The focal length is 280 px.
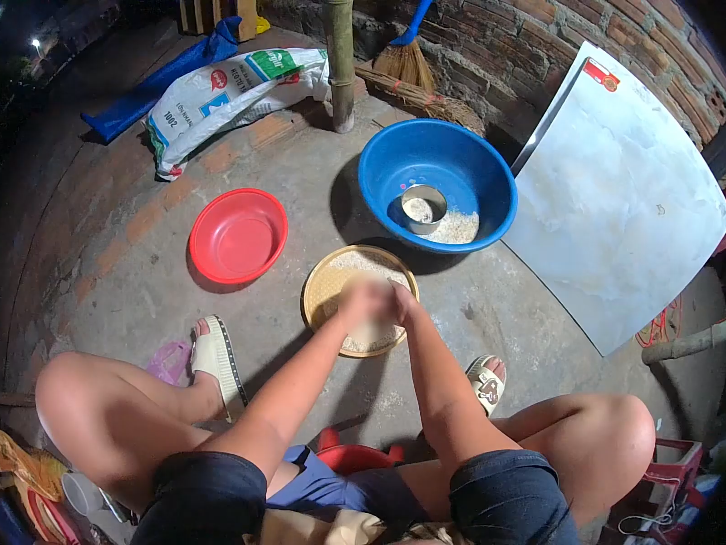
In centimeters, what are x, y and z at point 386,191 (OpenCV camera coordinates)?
(7.0, -22.9, 77.6)

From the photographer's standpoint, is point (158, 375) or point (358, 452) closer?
point (358, 452)

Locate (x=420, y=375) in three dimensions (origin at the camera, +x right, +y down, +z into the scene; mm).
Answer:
(88, 152, 392)

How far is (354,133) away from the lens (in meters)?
0.86

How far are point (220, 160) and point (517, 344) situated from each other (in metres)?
1.00

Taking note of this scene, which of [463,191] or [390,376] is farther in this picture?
[463,191]

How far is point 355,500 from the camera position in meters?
0.29

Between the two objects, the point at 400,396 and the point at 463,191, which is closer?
the point at 400,396

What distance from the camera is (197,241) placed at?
0.63 meters

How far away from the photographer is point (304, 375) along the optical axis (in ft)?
1.24

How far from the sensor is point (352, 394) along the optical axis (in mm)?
603

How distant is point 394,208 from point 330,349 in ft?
1.50

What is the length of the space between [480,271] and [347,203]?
0.41 metres

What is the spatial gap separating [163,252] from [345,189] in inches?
22.46

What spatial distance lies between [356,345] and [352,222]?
0.33 metres

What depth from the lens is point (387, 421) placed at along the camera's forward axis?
581 mm

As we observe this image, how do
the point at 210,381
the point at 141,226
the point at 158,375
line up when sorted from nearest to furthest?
1. the point at 210,381
2. the point at 158,375
3. the point at 141,226

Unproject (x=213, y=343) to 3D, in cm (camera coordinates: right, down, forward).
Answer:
(-32.2, 15.6, 52.9)

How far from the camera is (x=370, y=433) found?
0.57 m

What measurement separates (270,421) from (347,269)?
0.43m

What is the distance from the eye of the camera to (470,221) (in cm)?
73.6

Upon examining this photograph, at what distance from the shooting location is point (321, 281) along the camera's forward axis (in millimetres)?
674

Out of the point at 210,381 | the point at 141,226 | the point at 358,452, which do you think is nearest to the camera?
the point at 358,452
